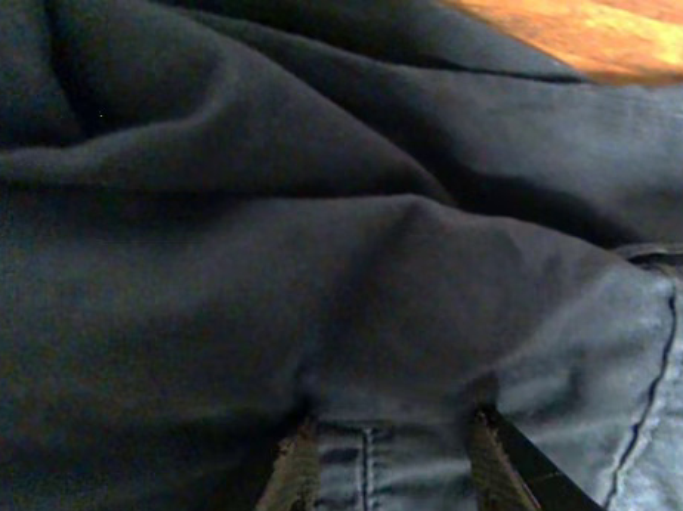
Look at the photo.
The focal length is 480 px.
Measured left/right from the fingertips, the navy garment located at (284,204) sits 2.2 centimetres to the left.
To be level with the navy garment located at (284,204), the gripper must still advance 2.3 centimetres.
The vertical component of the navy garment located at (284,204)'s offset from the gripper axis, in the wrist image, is 4.0 centimetres up.
